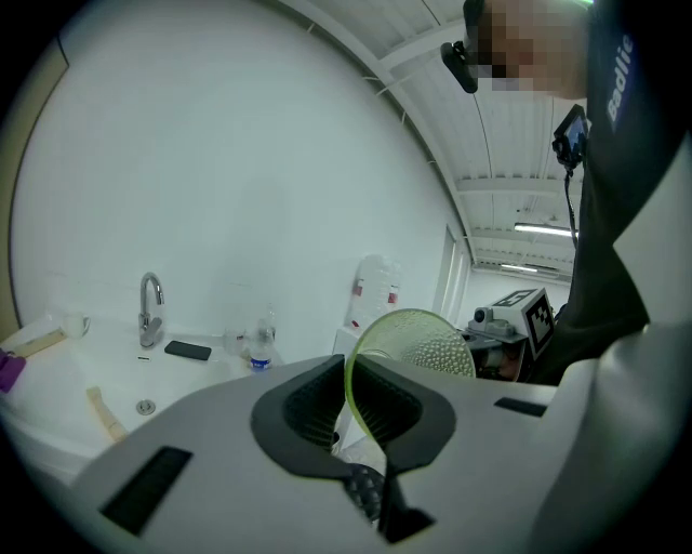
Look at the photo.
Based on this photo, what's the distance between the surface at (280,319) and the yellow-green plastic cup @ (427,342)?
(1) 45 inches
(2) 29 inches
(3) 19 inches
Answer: (2) 29 inches
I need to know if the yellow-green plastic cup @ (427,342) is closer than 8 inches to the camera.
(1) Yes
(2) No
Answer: (1) Yes
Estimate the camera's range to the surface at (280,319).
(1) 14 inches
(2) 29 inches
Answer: (2) 29 inches
